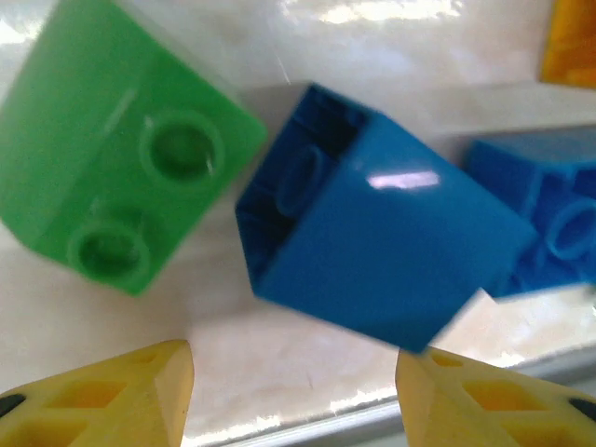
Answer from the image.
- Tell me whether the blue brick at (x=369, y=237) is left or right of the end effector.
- right
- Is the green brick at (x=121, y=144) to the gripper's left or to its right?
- left
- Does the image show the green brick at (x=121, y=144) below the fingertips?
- no
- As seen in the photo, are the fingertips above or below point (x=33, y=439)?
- above
